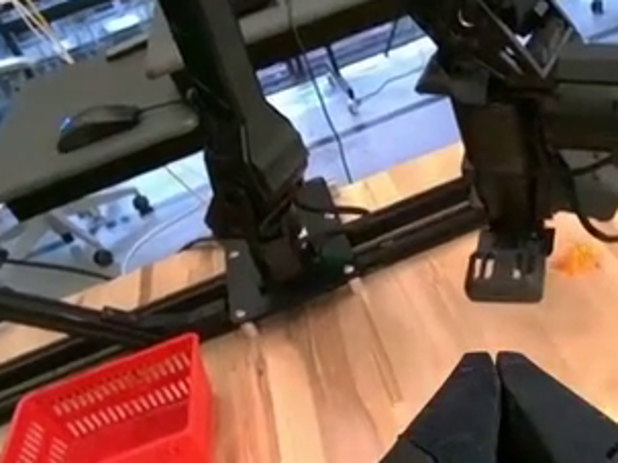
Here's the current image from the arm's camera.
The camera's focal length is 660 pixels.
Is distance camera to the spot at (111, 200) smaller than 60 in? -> no
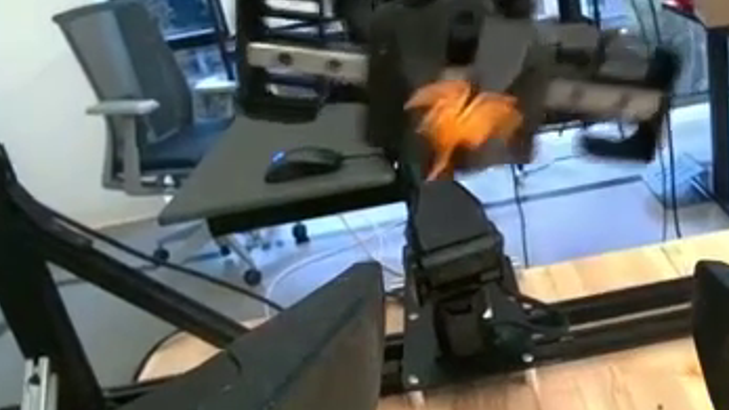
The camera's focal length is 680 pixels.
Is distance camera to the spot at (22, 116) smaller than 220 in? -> yes
